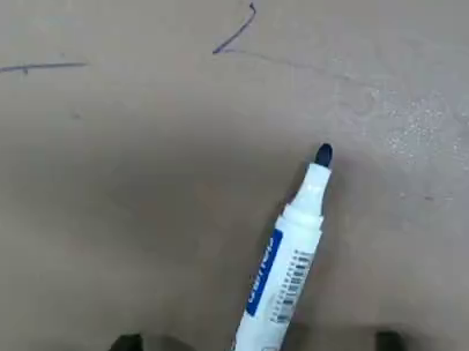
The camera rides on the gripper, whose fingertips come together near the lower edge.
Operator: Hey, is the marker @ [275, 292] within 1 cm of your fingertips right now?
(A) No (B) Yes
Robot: A
